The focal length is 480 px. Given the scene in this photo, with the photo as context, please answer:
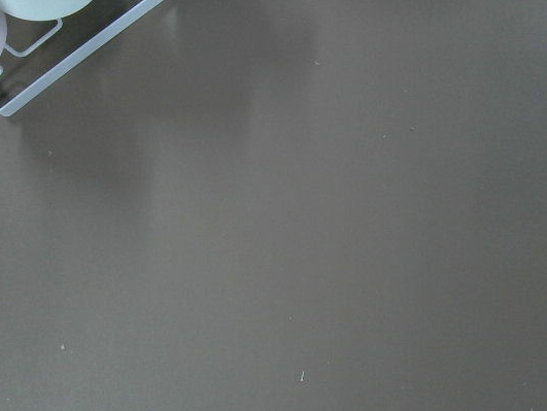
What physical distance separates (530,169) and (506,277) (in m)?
0.084

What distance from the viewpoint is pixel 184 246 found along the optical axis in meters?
0.372

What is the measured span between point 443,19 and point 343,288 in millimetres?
224

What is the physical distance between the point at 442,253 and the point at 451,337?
6.3 cm

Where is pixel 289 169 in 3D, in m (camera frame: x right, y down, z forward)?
(0.013, -0.028, 0.372)

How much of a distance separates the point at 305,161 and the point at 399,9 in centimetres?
14.0

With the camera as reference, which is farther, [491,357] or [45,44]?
[45,44]

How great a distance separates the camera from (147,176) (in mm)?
378

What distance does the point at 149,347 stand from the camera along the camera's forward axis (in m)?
0.367

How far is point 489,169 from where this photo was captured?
0.363m

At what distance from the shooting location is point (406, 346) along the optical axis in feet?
1.167

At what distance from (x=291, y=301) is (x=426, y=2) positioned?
25.6cm

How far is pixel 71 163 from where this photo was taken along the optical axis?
1.257 ft

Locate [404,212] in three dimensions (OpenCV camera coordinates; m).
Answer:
(0.100, 0.006, 0.364)

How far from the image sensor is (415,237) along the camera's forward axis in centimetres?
36.2

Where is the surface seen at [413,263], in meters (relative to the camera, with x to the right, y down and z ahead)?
(0.106, 0.044, 0.360)

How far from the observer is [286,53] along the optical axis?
0.379 m

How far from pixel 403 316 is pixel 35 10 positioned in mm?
319

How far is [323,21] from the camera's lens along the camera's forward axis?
380 mm

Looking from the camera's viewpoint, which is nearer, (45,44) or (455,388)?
(455,388)
